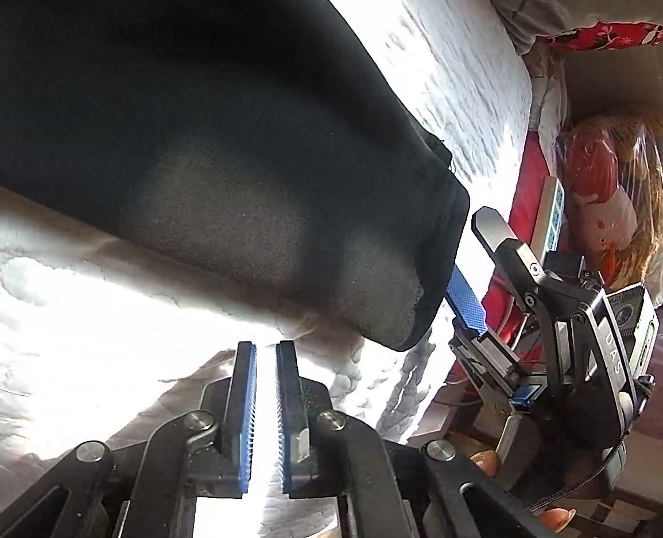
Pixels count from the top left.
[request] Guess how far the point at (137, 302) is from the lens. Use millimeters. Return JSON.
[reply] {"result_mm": 105}
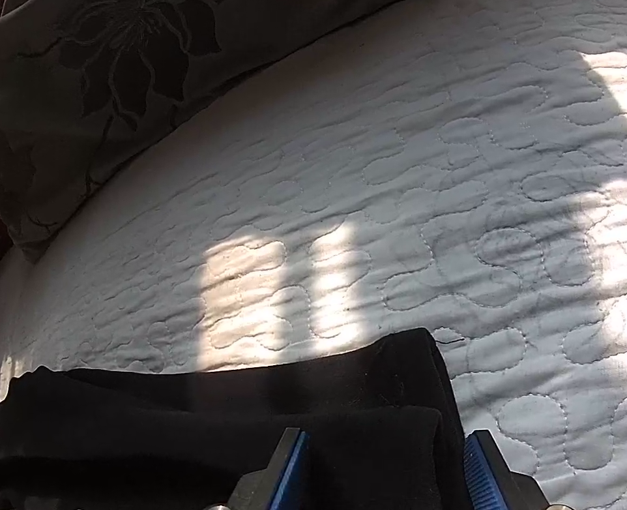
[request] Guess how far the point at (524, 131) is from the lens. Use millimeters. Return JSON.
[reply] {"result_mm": 151}
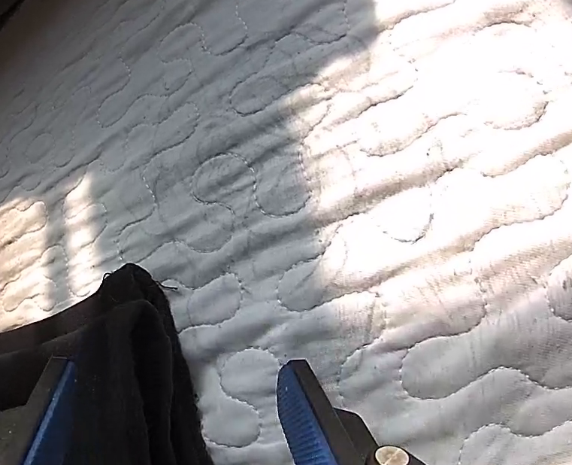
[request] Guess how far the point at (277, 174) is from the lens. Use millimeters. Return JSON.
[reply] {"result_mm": 139}
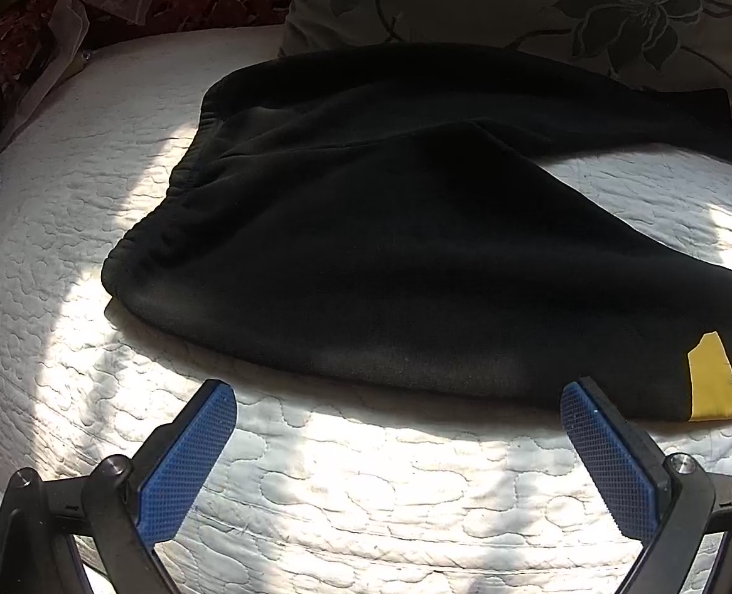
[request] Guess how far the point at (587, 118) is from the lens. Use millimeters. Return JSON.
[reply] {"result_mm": 253}
